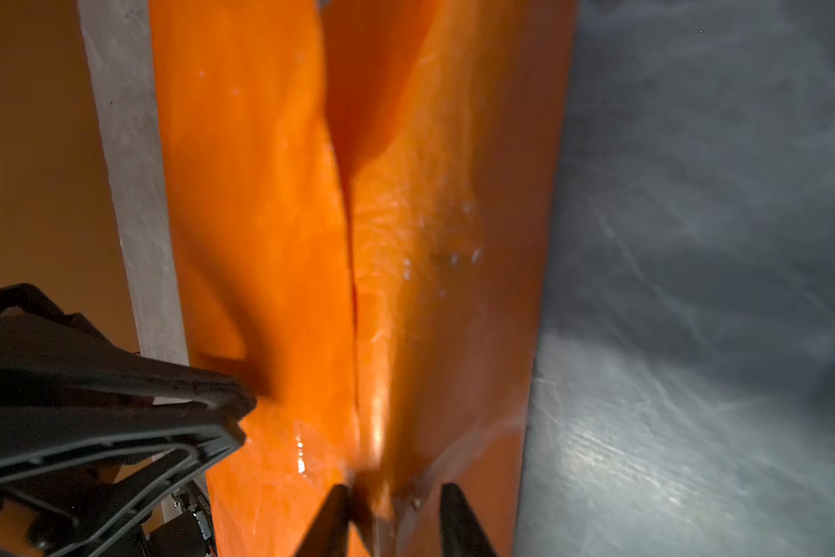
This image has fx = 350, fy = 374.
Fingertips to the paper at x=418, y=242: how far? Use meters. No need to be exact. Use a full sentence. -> From the end effector fingertips to the paper at x=418, y=242 it is 0.07 meters.
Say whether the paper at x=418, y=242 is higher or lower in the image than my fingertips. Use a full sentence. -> In the image, the paper at x=418, y=242 appears higher than the fingertips.
